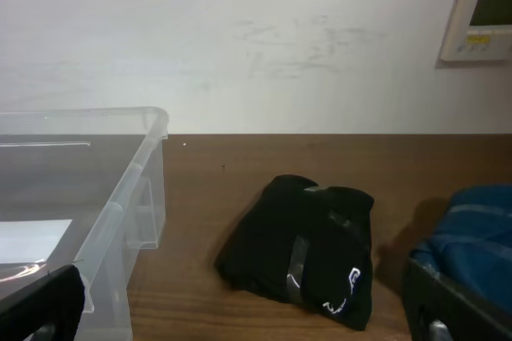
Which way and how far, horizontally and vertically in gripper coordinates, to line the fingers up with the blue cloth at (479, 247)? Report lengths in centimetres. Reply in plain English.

To line the gripper up with the blue cloth at (479, 247) in its own frame, it should move 21.7 centimeters right and 10.1 centimeters down.

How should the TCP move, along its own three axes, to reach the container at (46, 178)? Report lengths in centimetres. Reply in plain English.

In the end effector's own frame, reaching the container at (46, 178) takes a move of 23.3 centimeters left, 10.1 centimeters down and 27.6 centimeters forward.

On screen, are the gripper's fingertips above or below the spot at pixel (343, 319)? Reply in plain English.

In the picture, the gripper's fingertips are above the spot at pixel (343, 319).

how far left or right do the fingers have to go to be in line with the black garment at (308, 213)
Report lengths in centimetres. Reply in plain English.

With respect to the gripper tips, the lateral displacement of the black garment at (308, 213) is 7.9 centimeters right.

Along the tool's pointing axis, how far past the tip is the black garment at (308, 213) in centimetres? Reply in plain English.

Looking down the gripper's axis, the fingertips are behind the black garment at (308, 213) by 19.3 centimeters.

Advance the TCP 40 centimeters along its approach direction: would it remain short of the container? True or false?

false

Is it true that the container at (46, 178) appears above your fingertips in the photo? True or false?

True.

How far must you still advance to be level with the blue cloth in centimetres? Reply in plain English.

In the gripper's forward direction, the gap from the tips to the blue cloth measures 14.3 centimeters.

